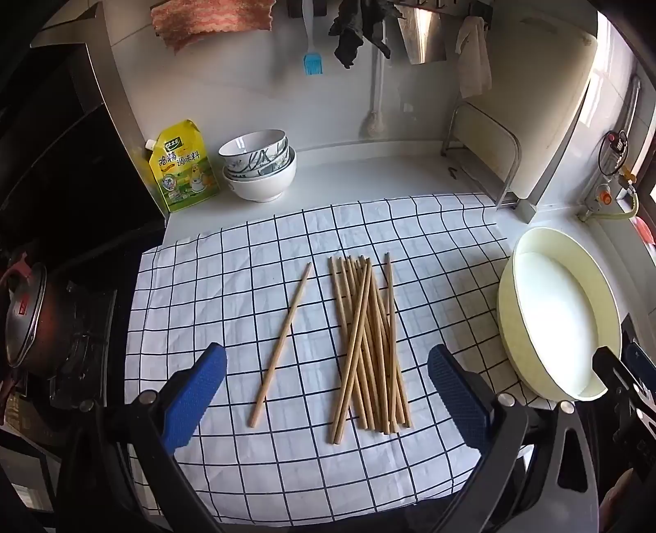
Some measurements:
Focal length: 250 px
(1) Work out how far pixel (x=481, y=325) is from the camera's viewpoint.
Solution: Roughly 0.303 metres.
(2) Is pixel (x=165, y=430) further away from the camera than pixel (x=122, y=292)? Write 1 for yes and 0 for no.
Solution: 0
(3) Find the depth of pixel (x=170, y=233).
Solution: Roughly 0.429 metres.
(4) Pick the farther one: pixel (x=226, y=322) or pixel (x=352, y=371).
Solution: Pixel (x=226, y=322).
(5) Tell me how far it is between pixel (x=274, y=162) and pixel (x=165, y=430).
Solution: Roughly 0.387 metres.
(6) What's the distance to pixel (x=274, y=162) from the camera position?
Solution: Roughly 0.366 metres.
